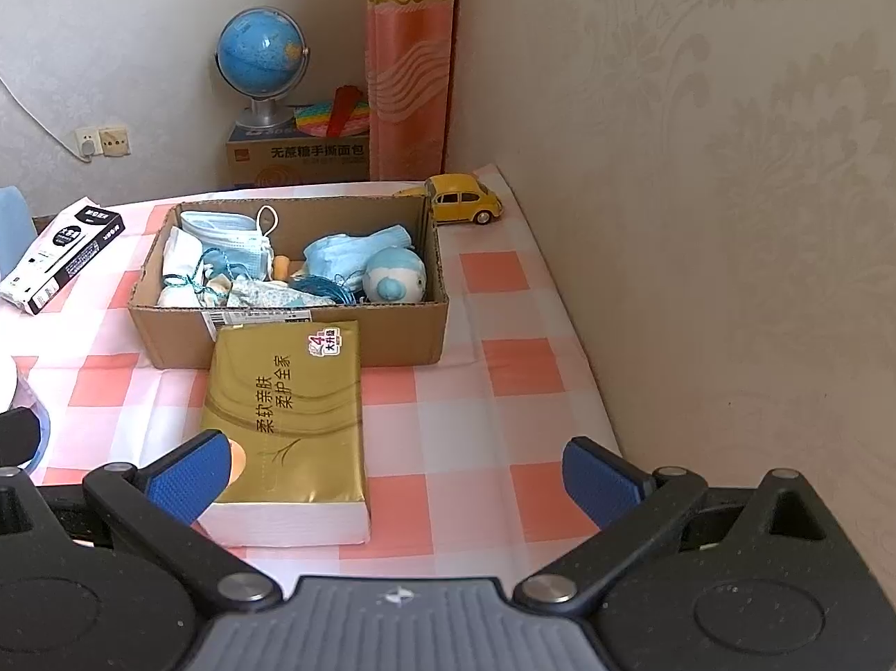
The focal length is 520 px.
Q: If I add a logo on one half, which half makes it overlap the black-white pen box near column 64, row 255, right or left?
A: left
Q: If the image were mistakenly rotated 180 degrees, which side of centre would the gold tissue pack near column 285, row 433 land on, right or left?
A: right
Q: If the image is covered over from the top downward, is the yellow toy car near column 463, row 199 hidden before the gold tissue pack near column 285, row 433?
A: yes
